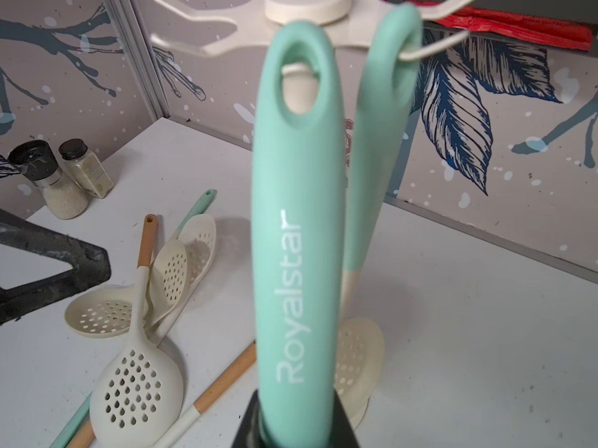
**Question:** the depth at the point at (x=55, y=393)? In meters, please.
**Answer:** 0.402m.

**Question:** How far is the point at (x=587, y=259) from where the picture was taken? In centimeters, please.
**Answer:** 52.0cm.

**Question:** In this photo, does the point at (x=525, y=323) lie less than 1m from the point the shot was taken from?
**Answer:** Yes.

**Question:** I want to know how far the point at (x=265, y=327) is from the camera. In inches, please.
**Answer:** 2.4in.

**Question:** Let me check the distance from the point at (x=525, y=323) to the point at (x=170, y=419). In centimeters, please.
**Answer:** 48.8cm.

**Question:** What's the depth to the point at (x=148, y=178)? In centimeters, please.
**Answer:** 64.8cm.

